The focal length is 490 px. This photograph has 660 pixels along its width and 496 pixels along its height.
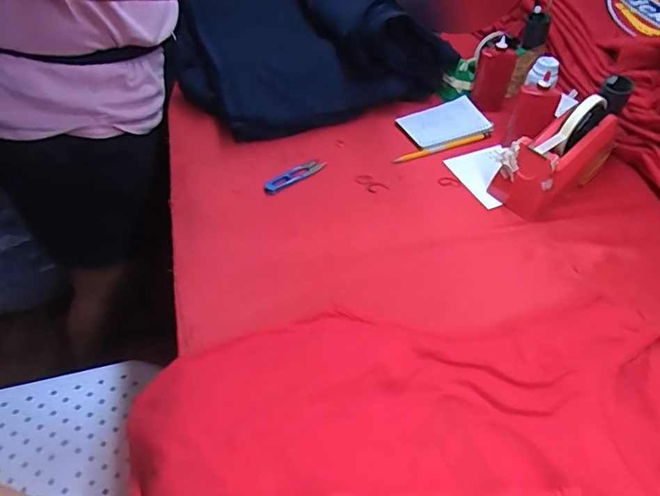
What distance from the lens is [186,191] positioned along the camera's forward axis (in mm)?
665

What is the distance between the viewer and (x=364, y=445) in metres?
0.422

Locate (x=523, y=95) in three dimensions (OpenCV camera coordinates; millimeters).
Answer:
(277, -218, 702)

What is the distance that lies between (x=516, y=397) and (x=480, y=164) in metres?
0.381

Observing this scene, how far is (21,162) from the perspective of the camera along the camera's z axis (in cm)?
69.3

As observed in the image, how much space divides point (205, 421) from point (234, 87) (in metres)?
0.507

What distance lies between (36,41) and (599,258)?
768 millimetres

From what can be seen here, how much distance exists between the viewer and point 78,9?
55.4 centimetres

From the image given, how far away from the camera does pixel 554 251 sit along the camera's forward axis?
2.054 feet

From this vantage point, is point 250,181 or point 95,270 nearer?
point 250,181

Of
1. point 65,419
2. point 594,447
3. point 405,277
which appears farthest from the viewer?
point 65,419

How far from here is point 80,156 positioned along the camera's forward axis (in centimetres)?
69.3

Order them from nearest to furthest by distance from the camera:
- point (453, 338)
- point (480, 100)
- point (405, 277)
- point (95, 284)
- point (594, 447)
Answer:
point (594, 447), point (453, 338), point (405, 277), point (480, 100), point (95, 284)

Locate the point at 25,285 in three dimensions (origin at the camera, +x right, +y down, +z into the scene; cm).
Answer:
(-86.4, 10.8, 139.0)

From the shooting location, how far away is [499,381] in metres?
0.482

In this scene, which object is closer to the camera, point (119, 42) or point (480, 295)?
point (480, 295)

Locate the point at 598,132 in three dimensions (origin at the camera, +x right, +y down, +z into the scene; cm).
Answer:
(36.1, -15.6, 65.9)

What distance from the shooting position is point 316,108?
0.783m

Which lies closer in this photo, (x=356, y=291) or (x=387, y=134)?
(x=356, y=291)

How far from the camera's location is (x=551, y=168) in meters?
0.608

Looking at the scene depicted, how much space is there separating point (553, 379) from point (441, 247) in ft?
0.674

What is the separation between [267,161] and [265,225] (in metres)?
0.119

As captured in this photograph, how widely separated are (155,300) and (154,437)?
2.164 feet
